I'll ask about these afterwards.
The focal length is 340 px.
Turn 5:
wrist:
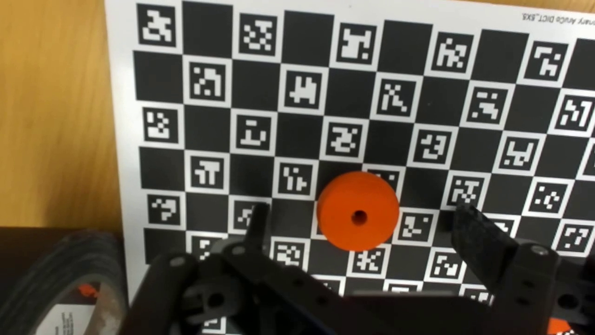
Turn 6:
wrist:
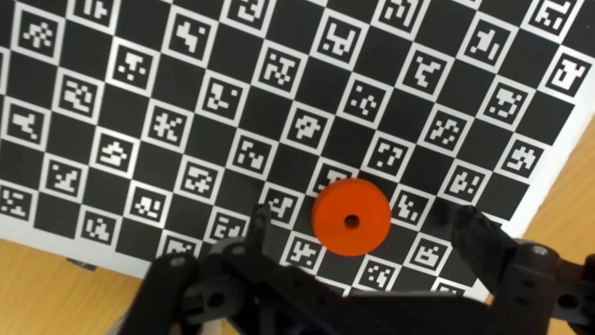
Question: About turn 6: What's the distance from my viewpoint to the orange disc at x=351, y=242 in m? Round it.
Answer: 0.16

